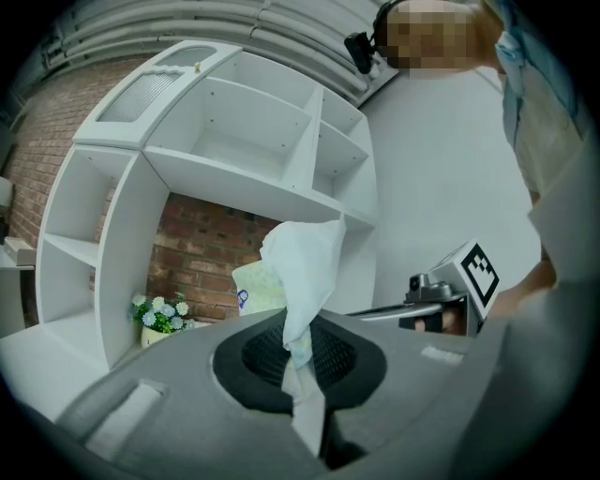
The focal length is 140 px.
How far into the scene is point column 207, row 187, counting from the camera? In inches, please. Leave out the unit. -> 14
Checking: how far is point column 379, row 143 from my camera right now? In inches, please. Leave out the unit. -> 35
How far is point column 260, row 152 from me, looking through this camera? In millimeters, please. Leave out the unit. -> 551
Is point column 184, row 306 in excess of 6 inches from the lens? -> Yep.
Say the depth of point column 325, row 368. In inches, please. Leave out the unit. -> 3
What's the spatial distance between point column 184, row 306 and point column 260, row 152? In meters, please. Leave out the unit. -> 0.63
